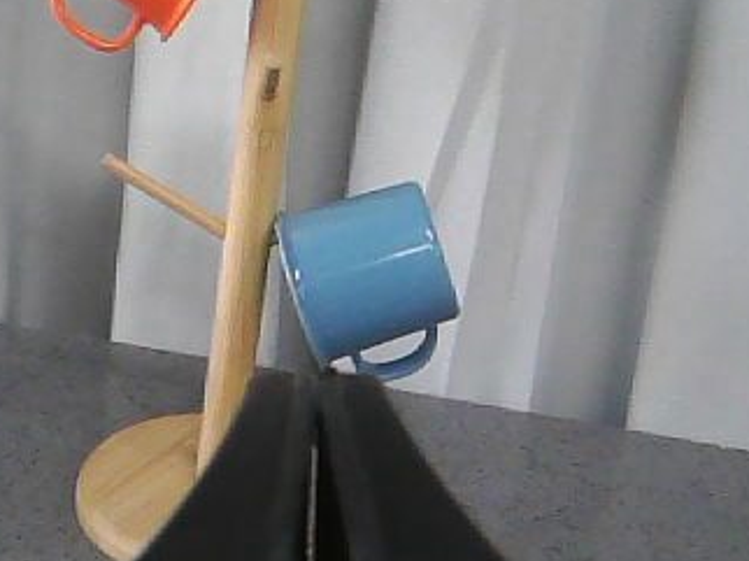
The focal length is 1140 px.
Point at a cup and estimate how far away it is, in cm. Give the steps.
Position in the image: (361, 254)
Endpoints: (297, 309), (446, 264)
Size in pixels = √((446 − 297)² + (309 − 264)²) = 156 px
Actual size ≈ 6.8 cm
Distance from the camera = focal length × actual size / size in pixels = 1140 × 6.8 / 156 = 49.7 cm
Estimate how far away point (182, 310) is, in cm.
70.3
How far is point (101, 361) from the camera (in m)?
0.679
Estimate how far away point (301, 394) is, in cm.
10.6
